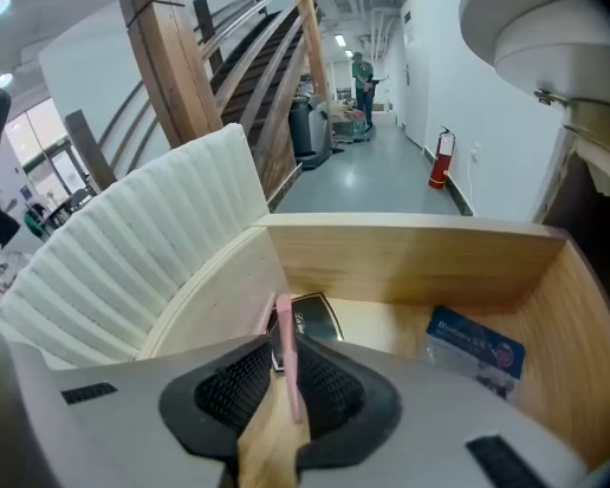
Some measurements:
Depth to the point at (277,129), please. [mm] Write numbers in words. One thousand two hundred forty-six millimetres.
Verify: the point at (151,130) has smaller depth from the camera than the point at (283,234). Nope.
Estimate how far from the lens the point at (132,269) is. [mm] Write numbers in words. Seventy-one millimetres.
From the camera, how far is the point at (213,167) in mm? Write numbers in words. Ninety-nine millimetres.
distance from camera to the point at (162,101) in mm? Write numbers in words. Three hundred ninety-one millimetres.
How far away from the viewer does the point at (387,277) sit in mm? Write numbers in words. One hundred forty-three millimetres.
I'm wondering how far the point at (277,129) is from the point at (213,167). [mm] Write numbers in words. One thousand four hundred thirty-two millimetres.
